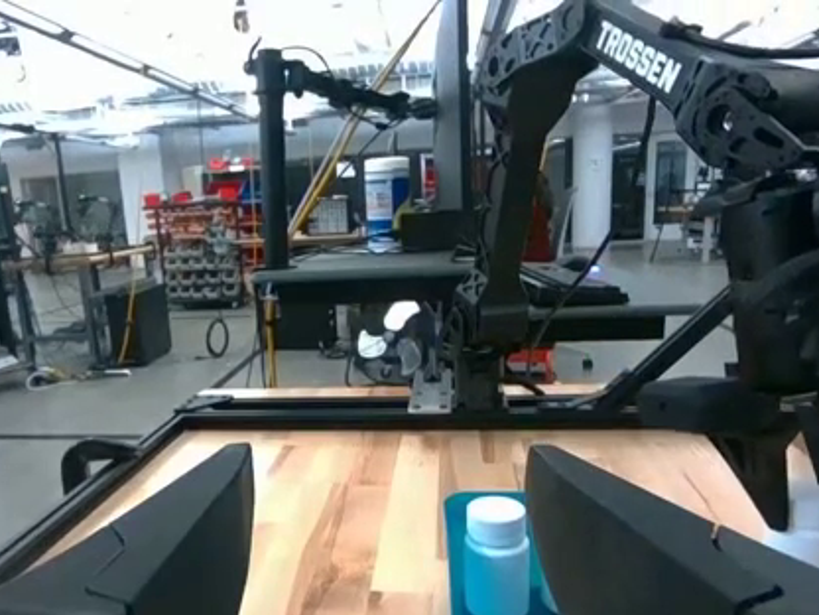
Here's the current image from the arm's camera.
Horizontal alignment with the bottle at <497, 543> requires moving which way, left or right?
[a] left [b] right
b
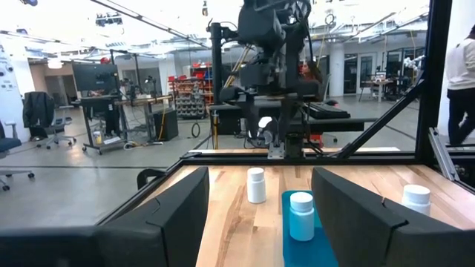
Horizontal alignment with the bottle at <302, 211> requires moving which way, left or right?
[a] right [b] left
a
